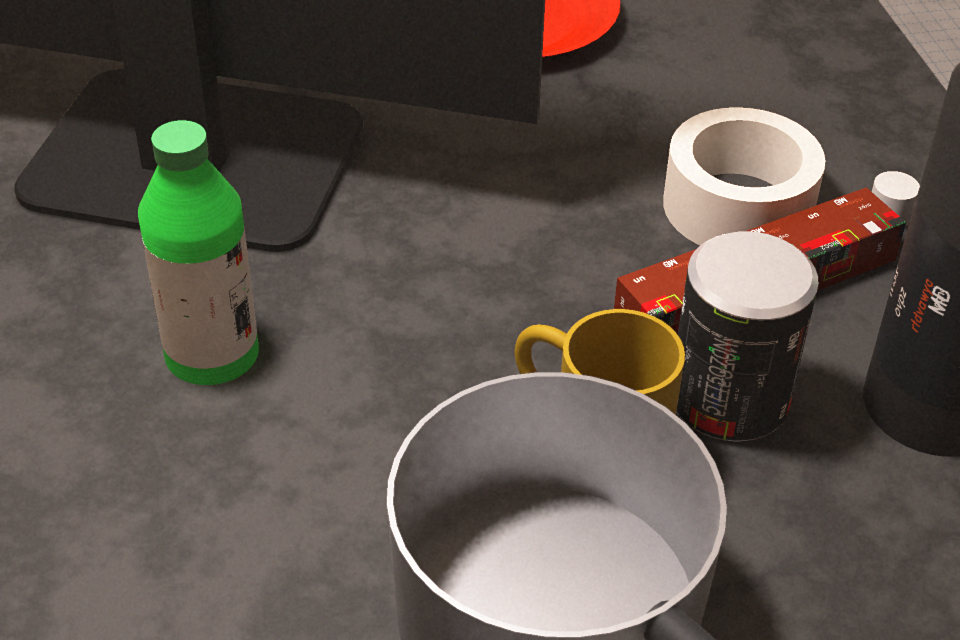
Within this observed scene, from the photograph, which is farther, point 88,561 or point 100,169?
point 100,169

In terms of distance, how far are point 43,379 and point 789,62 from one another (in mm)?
632

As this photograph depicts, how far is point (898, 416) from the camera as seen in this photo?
0.893 m

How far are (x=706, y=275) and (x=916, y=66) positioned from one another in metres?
0.449

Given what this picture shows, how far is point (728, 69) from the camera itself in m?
1.187

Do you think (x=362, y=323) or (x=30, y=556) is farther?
(x=362, y=323)

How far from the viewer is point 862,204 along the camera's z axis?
1.011 meters

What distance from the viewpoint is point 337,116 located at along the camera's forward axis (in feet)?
3.663

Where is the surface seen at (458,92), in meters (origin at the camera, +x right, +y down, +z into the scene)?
(-0.014, -0.151, 0.991)

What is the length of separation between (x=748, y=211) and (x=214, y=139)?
372 mm

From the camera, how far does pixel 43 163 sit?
1070 millimetres

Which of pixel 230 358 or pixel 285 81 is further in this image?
pixel 285 81

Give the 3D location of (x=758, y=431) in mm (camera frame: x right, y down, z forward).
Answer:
(167, 67, 894)

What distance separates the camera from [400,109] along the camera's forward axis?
3.744 feet

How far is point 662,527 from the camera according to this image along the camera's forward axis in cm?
83.9

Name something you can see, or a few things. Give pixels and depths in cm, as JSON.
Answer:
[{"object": "monitor", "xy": [260, 126], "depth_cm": 110.6}]

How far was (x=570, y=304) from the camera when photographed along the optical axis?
98.7 centimetres

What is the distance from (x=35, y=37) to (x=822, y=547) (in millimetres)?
632
